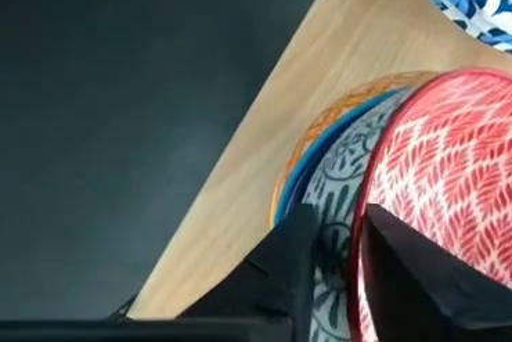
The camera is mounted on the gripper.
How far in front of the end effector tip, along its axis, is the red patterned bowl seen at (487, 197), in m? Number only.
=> 0.046
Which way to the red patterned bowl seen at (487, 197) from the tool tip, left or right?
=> right
